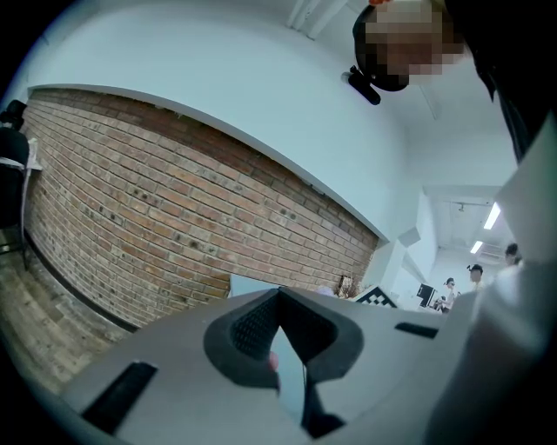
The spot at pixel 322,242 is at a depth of 916 mm.
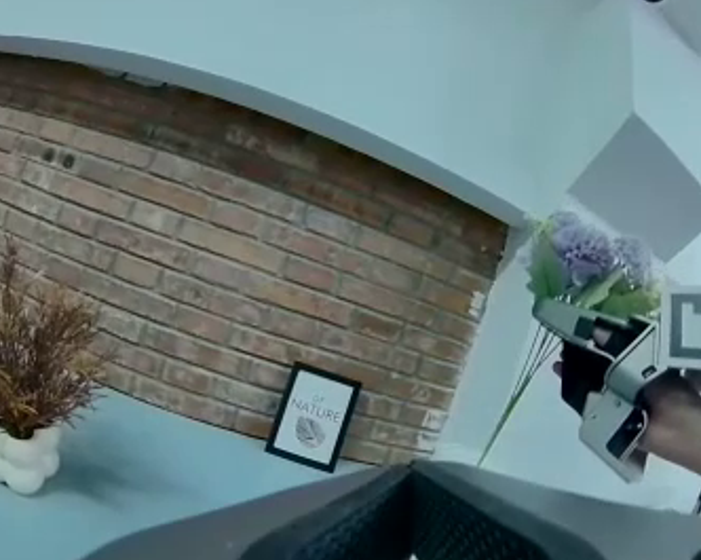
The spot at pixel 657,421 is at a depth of 160 mm.
